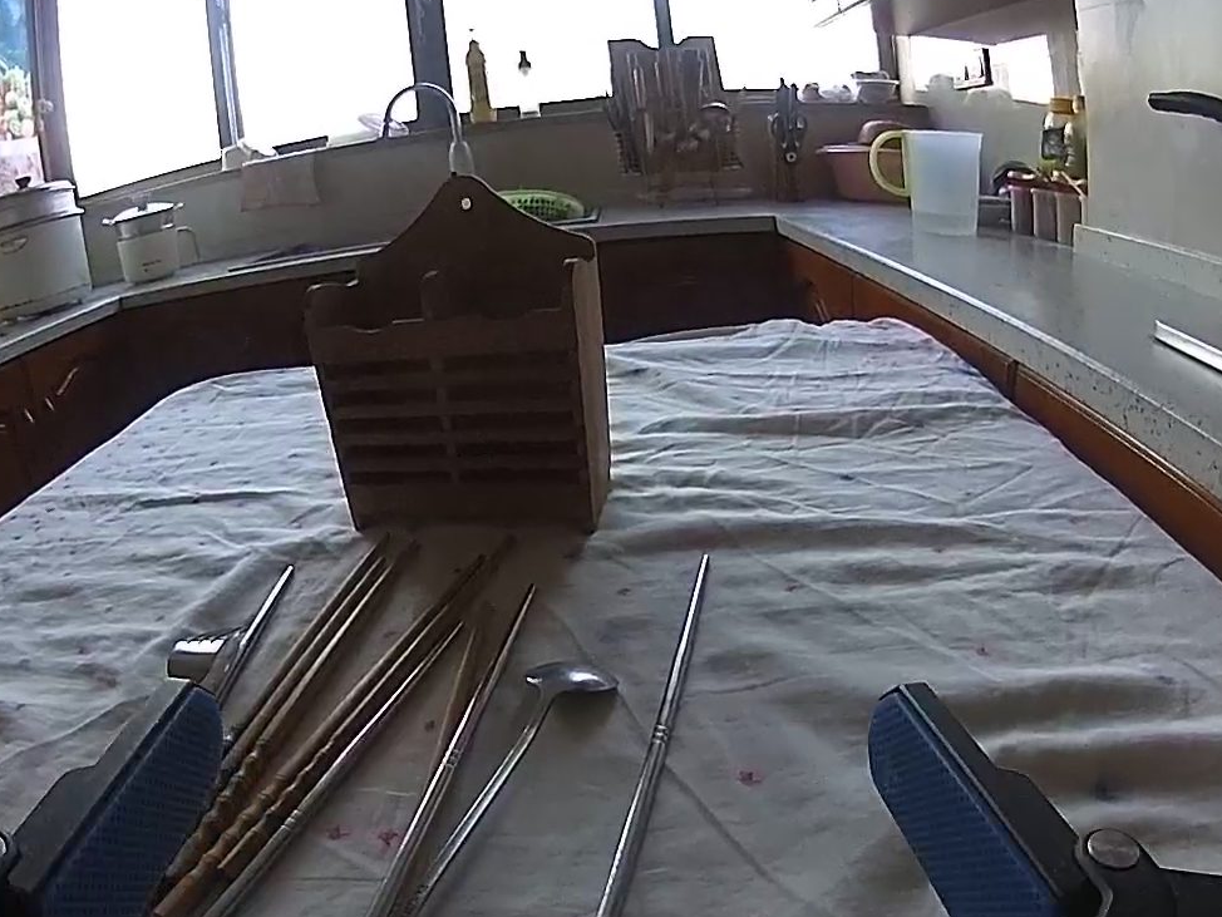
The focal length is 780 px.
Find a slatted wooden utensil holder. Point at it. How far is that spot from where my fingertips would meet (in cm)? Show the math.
Where the fingertips would meet: at (549, 672), depth ≈ 12.9 cm
Slatted wooden utensil holder: at (461, 355), depth ≈ 34.8 cm
Ahead = object depth − fingertip depth = 34.8 − 12.9 = 21.9 cm
Right of the fingertips ≈ -3.8 cm
Down from the fingertips ≈ -8.4 cm
Distance = √(ahead² + right² + down²) = √(21.9² + (-3.8)² + (-8.4)²) = 23.8 cm
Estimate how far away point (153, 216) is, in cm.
168.3
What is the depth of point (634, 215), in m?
1.51
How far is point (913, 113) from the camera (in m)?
1.89
